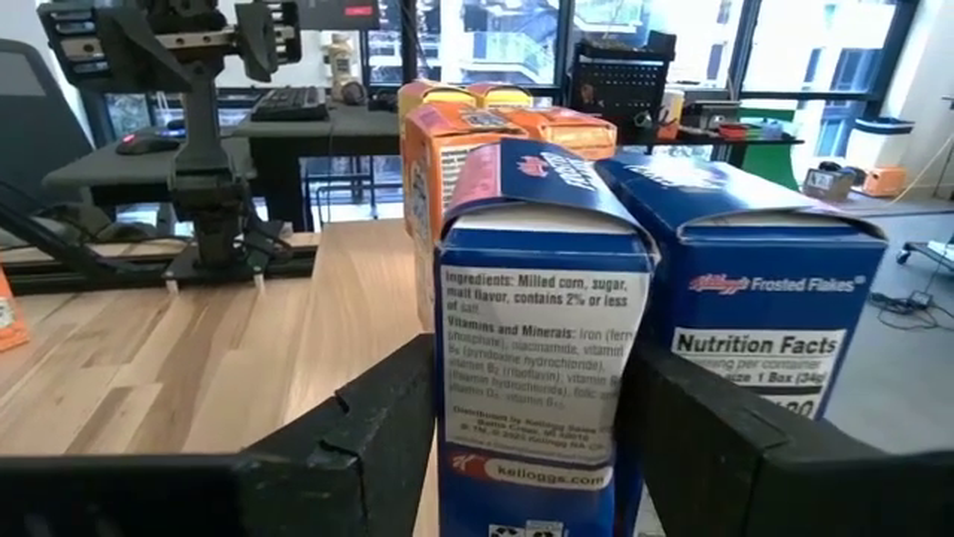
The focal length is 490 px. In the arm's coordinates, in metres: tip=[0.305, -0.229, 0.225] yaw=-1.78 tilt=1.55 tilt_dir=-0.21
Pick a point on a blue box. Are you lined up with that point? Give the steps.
Blue box: pixel (544, 258)
Going straight down, the gripper lands at: (533, 350)
Offset right in the picture ≈ -0.003 m
Offset up in the picture ≈ -0.019 m (measured parallel to the ground, though from here the point appears above the landing spot)
Picture right, in the arm's axes = (cos(yaw), sin(yaw)) = (cos(-1.78), sin(-1.78)) = (-0.208, -0.978)
Picture up, in the arm's axes = (-sin(yaw), cos(yaw)) = (0.978, -0.208)
Move = offset right × picture right + offset up × picture up = -0.003 × (-0.208, -0.978) + (-0.019) × (0.978, -0.208) = (-0.018, 0.007) m
Target = tip + move = (0.305, -0.229) + (-0.018, 0.007) = (0.287, -0.222) m
Distance to move = √((-0.018)² + 0.007²) = 0.019 m
Lined up (within 0.02 m)? 0.019 < 0.02, so yes
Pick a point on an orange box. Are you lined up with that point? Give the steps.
Orange box: pixel (561, 126)
Going straight down, the gripper lands at: (533, 350)
Offset right in the picture ≈ 0.021 m
Offset up in the picture ≈ 0.141 m
Picture right, in the arm's axes = (cos(yaw), sin(yaw)) = (cos(-1.78), sin(-1.78)) = (-0.208, -0.978)
Picture up, in the arm's axes = (-sin(yaw), cos(yaw)) = (0.978, -0.208)
Move = offset right × picture right + offset up × picture up = 0.021 × (-0.208, -0.978) + 0.141 × (0.978, -0.208) = (0.134, -0.050) m
Target = tip + move = (0.305, -0.229) + (0.134, -0.050) = (0.439, -0.279) m
Distance to move = √(0.134² + (-0.050)²) = 0.143 m
Lined up (within 0.02 m)? 0.143 ≥ 0.02, so no
